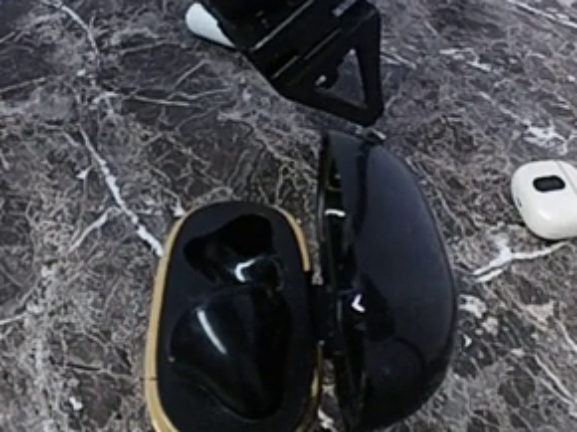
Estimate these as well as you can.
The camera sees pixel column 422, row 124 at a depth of 44.3cm.
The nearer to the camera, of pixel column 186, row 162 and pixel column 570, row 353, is pixel column 570, row 353.
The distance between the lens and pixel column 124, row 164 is 41.3cm.
